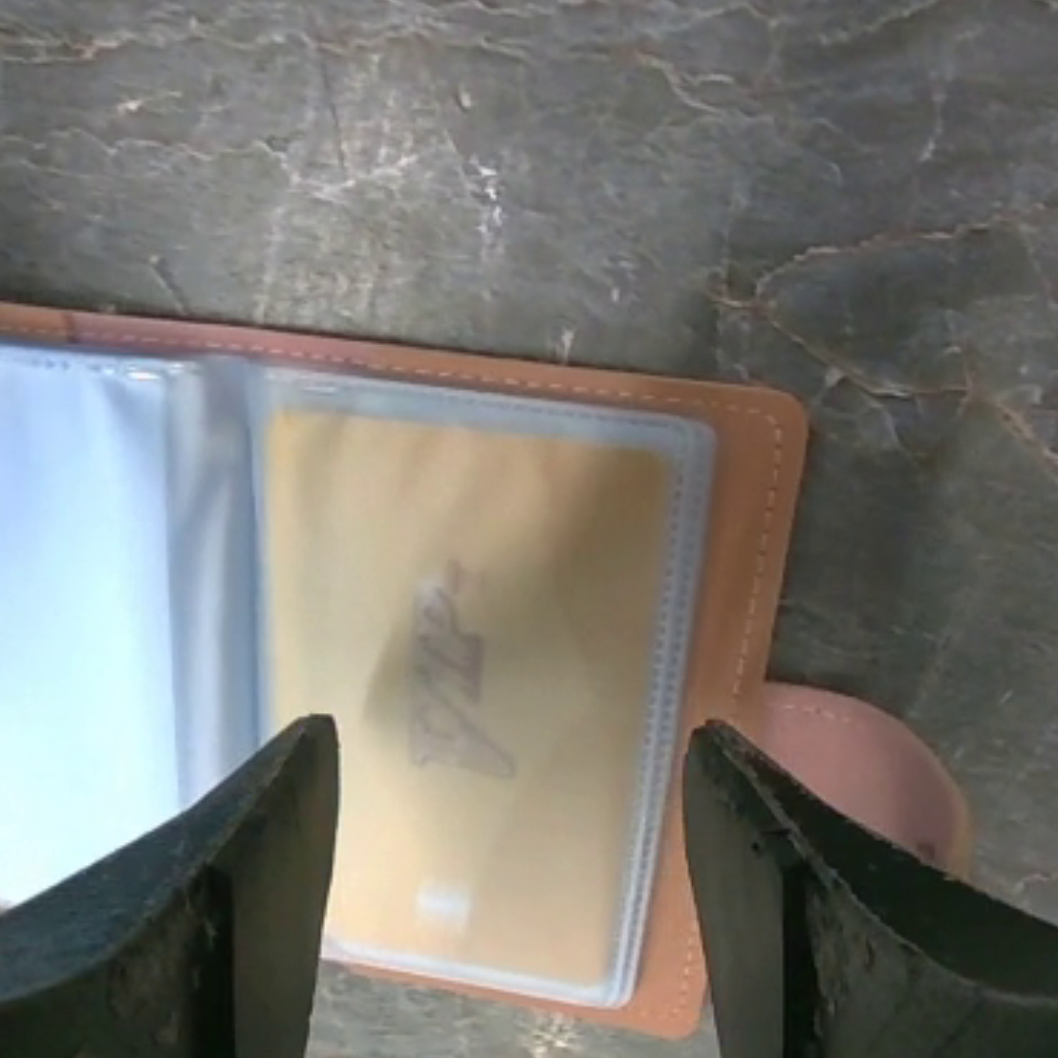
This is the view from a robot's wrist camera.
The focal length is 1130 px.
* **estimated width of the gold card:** 2 inches
